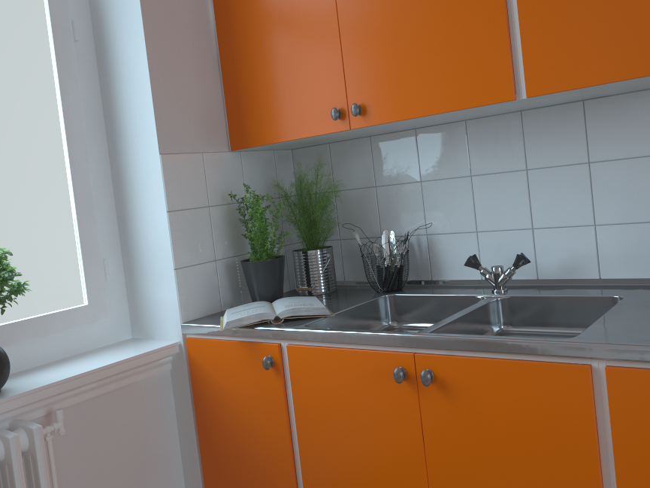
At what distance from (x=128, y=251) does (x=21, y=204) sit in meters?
0.40

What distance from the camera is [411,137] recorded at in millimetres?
2322

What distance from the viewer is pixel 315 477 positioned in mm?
1897

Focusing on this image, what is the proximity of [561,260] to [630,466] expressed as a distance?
0.81m

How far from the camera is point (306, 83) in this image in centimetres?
211

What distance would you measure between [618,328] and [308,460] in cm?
91

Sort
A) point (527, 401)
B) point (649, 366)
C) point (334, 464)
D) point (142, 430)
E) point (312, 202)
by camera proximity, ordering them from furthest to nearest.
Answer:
point (312, 202)
point (142, 430)
point (334, 464)
point (527, 401)
point (649, 366)

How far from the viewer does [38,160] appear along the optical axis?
2046 mm

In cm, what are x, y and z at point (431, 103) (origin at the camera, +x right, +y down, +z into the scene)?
(30, -39, 187)

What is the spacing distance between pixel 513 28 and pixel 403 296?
0.92 m

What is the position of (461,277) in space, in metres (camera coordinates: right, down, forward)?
(0.46, 0.11, 2.28)

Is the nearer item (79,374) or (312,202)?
(79,374)

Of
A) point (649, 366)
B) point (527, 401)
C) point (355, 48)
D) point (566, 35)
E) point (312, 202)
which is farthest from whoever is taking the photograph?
point (312, 202)

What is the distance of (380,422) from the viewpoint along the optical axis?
1737 mm

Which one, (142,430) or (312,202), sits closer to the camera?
(142,430)

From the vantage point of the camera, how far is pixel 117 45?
7.10 feet

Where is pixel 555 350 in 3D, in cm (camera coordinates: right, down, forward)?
(49, 22, 144)

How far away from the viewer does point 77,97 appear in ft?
7.05

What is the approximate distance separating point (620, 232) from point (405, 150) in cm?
75

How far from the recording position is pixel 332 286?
7.98 feet

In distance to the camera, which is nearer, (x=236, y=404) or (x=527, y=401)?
(x=527, y=401)

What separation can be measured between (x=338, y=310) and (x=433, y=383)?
514 mm

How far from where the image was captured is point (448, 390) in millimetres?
1606
